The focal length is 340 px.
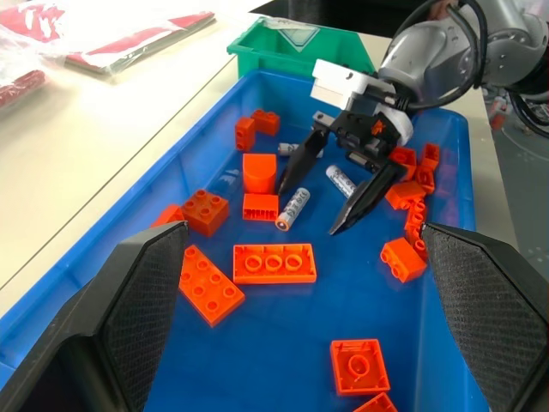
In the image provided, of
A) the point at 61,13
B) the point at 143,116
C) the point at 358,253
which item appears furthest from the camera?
the point at 61,13

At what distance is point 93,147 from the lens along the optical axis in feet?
1.18

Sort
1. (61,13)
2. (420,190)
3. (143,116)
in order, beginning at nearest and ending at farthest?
(420,190) < (143,116) < (61,13)

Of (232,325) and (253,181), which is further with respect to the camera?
(253,181)

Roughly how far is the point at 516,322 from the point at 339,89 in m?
0.21

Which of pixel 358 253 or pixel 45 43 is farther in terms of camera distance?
pixel 45 43

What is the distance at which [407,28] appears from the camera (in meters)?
0.29

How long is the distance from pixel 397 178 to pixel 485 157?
181 millimetres

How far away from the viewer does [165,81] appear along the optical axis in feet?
1.55

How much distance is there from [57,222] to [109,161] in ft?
0.28

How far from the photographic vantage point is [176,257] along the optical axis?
0.09 m

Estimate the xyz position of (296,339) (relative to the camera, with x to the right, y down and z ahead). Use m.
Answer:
(0.014, 0.086, 0.222)

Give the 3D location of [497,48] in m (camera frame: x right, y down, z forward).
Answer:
(0.172, -0.124, 0.256)

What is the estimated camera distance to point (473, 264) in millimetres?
77

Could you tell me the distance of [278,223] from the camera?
28.2 centimetres

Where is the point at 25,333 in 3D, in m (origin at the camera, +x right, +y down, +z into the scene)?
(-0.125, 0.062, 0.167)

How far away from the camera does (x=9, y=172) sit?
0.33 m

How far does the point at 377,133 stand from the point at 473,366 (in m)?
0.22

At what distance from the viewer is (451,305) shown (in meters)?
0.09

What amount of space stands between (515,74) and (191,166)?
27.9cm

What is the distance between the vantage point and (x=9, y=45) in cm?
46.5

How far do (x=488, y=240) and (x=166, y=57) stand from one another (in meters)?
0.55
